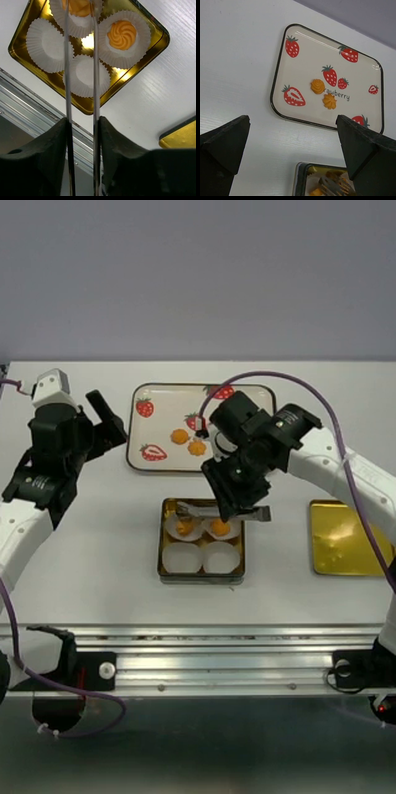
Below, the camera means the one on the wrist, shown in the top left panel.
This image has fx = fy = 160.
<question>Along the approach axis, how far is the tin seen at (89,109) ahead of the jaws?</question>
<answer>About 0.084 meters.</answer>
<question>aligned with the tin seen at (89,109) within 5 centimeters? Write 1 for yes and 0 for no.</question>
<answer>0</answer>
